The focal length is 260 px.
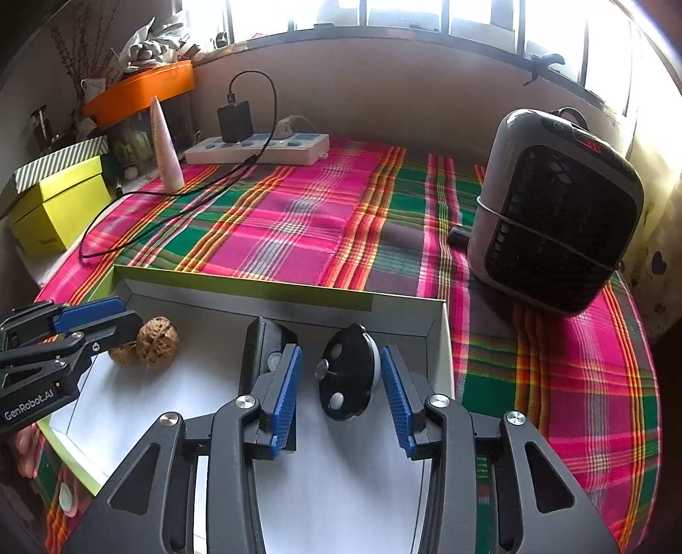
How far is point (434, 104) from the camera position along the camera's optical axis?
34.3 cm

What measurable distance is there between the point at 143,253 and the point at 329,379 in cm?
23.5

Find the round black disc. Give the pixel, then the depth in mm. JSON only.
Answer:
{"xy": [348, 379], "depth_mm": 111}

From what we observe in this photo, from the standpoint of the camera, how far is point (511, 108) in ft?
0.964

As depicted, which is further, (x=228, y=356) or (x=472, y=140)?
(x=472, y=140)

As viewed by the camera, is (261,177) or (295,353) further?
(261,177)

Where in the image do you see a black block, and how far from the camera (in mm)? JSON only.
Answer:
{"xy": [264, 341], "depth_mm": 121}

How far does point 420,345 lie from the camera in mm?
146

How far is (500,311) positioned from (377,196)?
0.561ft

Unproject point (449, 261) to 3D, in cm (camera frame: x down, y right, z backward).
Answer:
(-1.9, 8.7, -19.4)

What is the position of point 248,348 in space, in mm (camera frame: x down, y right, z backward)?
(31, -44, -120)

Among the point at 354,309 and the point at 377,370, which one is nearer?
the point at 377,370

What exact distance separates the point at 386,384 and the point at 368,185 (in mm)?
238

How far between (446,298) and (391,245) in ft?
0.210

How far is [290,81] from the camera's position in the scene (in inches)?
14.85

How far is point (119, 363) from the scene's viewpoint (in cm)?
12.2

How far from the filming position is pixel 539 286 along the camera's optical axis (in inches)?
5.53

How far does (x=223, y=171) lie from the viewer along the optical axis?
13.07 inches

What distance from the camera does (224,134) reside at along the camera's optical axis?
34.5 cm
